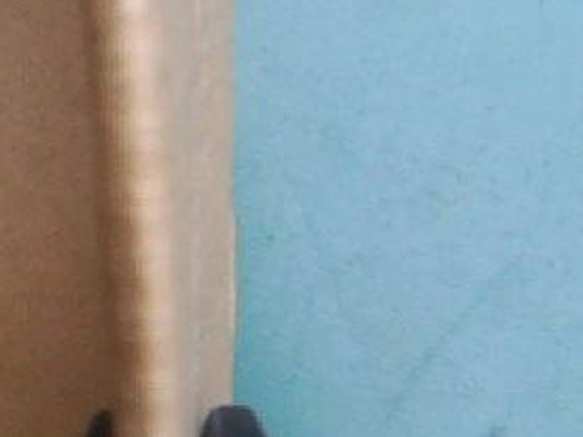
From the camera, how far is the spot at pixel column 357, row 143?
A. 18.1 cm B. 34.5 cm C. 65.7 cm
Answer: B
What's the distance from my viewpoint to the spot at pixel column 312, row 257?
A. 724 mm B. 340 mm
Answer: B
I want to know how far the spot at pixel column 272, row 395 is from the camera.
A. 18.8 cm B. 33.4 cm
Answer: B
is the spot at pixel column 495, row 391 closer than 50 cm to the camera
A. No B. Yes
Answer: B
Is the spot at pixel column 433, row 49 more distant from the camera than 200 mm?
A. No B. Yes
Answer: B
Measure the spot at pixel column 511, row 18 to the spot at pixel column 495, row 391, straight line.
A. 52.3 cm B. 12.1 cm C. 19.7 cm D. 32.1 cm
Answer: B
